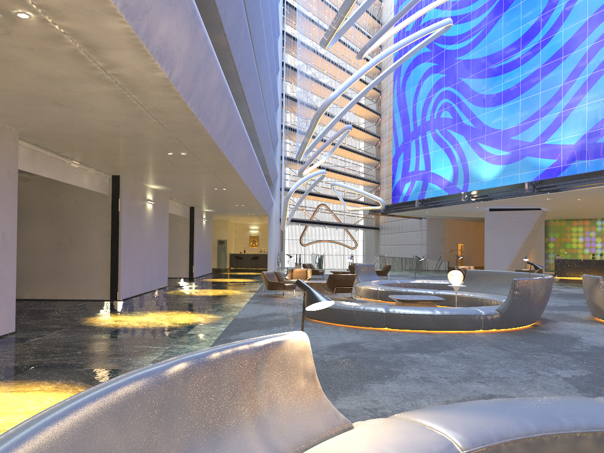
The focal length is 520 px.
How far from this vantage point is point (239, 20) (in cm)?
1148

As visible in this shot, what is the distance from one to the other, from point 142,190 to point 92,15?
1222 centimetres

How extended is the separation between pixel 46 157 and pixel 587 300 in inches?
473

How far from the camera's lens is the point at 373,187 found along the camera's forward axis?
6234 cm

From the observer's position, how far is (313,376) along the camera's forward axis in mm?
3120

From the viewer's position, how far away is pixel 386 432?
9.98 ft

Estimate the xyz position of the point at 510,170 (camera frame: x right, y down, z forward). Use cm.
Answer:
(1108, -394, 2778)

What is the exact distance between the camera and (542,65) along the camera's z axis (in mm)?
25710

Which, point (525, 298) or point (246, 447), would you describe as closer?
point (246, 447)

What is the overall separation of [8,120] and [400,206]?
3000cm

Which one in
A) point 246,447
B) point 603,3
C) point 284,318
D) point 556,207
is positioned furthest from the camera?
point 556,207

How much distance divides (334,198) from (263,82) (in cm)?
2825

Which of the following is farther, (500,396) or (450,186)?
(450,186)

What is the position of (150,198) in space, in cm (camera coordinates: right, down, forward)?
(-498, -150, 1713)

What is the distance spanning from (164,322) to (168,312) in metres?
1.60

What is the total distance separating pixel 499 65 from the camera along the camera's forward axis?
28.7 meters

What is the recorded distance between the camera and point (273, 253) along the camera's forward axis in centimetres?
3059

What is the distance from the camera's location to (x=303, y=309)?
3268mm

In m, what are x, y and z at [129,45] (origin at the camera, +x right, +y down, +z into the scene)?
(-1.68, -1.94, 5.10)

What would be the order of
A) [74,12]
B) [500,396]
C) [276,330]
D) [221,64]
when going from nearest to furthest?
[74,12], [500,396], [276,330], [221,64]

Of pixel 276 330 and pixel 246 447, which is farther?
pixel 276 330

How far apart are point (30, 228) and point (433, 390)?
12.6 m

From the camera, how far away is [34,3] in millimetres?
4243
